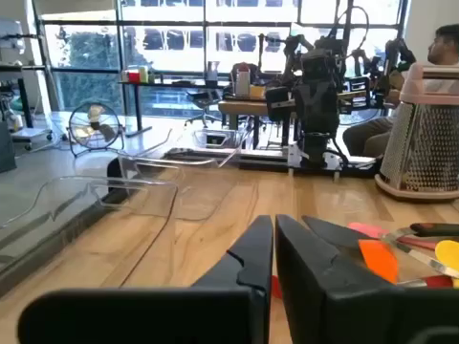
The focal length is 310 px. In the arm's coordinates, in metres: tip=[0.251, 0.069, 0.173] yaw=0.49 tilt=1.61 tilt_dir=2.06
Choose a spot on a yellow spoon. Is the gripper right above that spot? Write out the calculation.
Yellow spoon: pixel (452, 253)
Going straight down, the gripper lands: below the picture
Gap right in the picture ≈ 0.252 m
Gap up in the picture ≈ 0.239 m
Picture right, in the arm's axes = (cos(yaw), sin(yaw)) = (cos(0.49), sin(0.49)) = (0.882, 0.471)
Picture up, in the arm's axes = (-sin(yaw), cos(yaw)) = (-0.471, 0.882)
Move = gap right × picture right + gap up × picture up = 0.252 × (0.882, 0.471) + 0.239 × (-0.471, 0.882) = (0.110, 0.329) m
Target = tip + move = (0.251, 0.069) + (0.110, 0.329) = (0.361, 0.398) m
Length of the move = √(0.110² + 0.329²) = 0.347 m
Lined up (within 0.02 m)? 0.347 ≥ 0.02, so no
